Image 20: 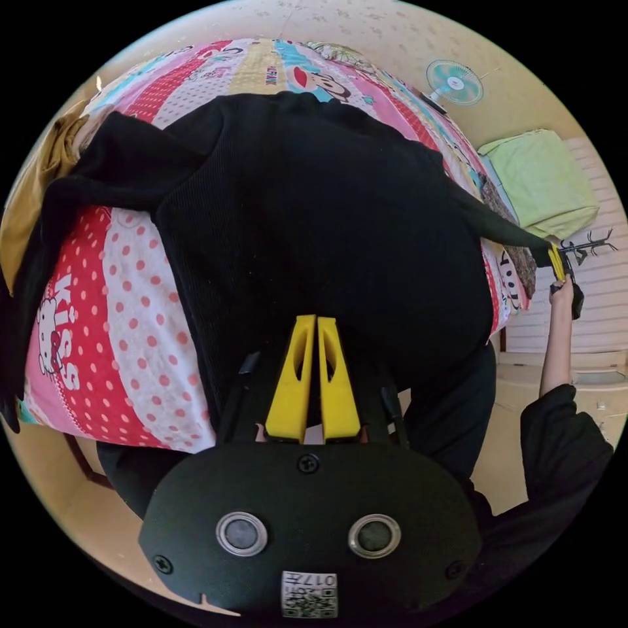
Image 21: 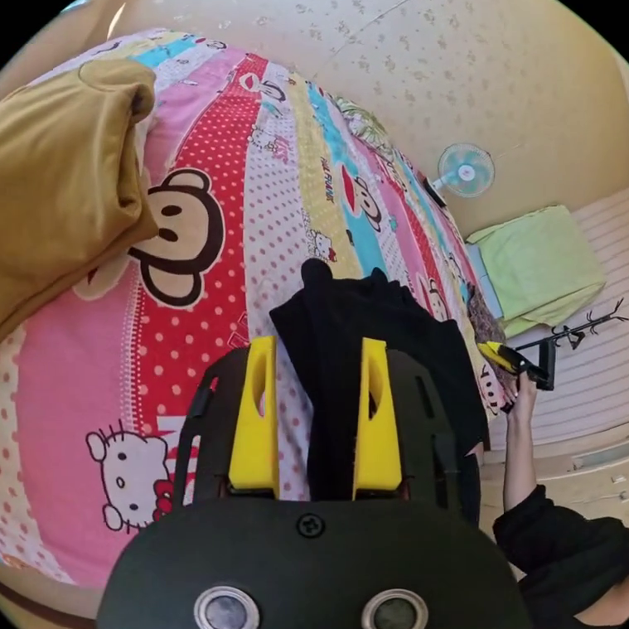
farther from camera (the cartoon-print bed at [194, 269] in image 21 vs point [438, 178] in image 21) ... Point [438, 178] in image 21
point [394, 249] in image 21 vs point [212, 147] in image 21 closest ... Point [212, 147] in image 21
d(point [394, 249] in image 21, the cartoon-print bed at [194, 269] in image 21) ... 18 inches
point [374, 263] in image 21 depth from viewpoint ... 17 inches
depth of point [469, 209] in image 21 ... 65 inches
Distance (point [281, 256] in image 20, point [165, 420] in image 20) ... 6 inches
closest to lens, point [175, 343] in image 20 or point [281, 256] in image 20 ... Point [175, 343] in image 20
